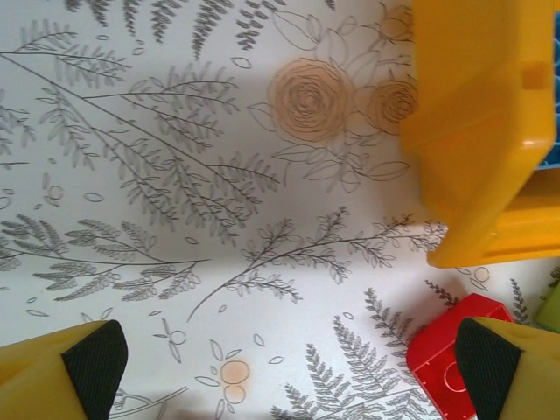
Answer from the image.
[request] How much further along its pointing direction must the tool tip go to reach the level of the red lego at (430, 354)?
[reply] 30mm.
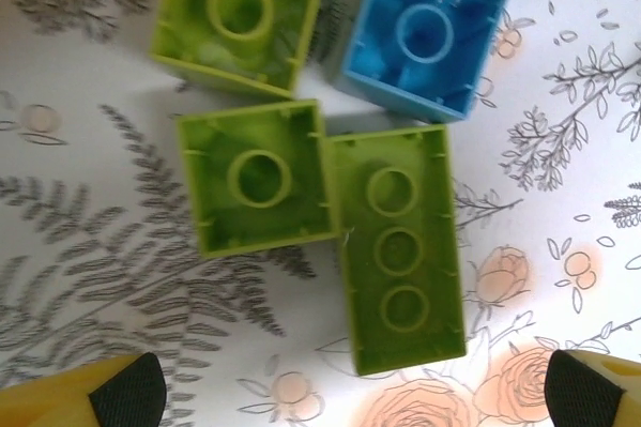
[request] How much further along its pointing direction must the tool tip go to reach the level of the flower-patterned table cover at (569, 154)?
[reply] 55mm.
